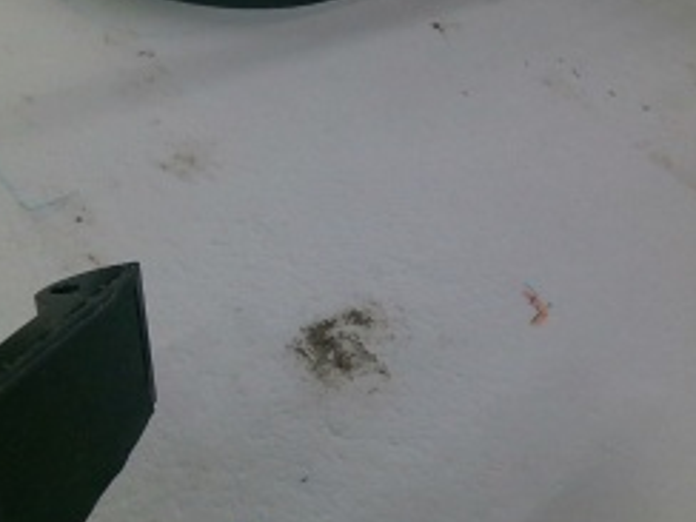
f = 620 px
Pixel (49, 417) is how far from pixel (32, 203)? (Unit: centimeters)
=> Roughly 11.6cm in a straight line.
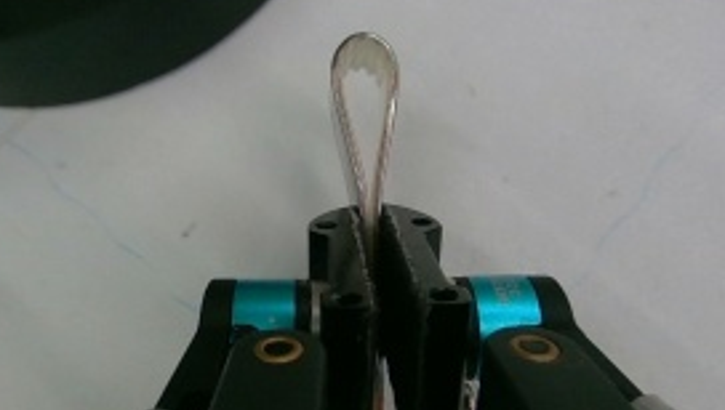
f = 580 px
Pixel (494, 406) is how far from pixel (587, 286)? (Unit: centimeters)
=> Roughly 7.1cm in a straight line.
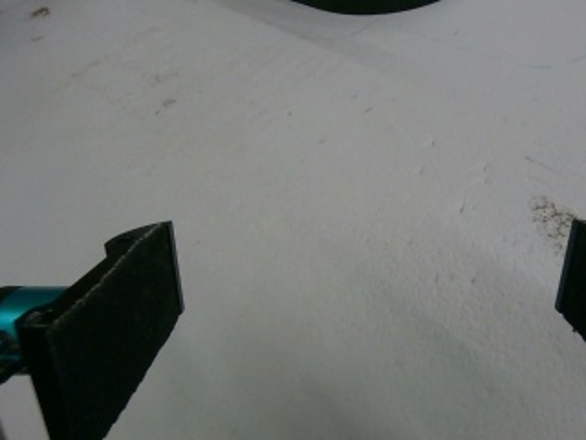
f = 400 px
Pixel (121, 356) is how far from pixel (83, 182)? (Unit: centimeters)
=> Roughly 18.0cm in a straight line.
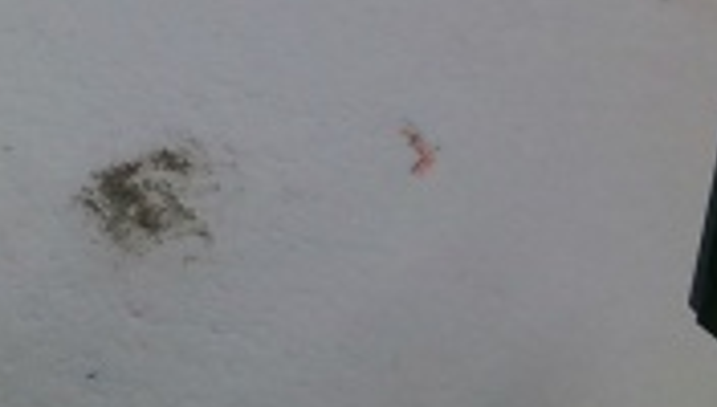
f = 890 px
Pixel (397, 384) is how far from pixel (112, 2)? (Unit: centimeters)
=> Roughly 9.5cm in a straight line.
